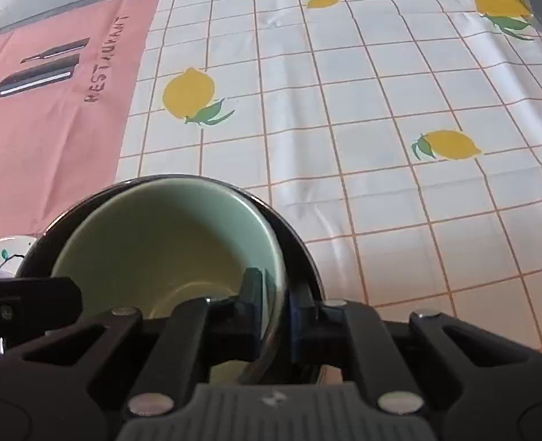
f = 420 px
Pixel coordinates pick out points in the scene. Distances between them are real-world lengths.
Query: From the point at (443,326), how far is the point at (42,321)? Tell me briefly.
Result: About 10.2 centimeters, straight-line.
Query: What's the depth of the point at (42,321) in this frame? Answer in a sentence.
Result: The depth is 10.4 centimeters.
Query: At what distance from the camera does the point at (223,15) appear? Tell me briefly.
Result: Roughly 41.2 centimeters.
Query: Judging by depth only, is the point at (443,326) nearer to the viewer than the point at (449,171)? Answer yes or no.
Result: yes
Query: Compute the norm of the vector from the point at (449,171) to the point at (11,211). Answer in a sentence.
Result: I'd say 34.0 centimeters.
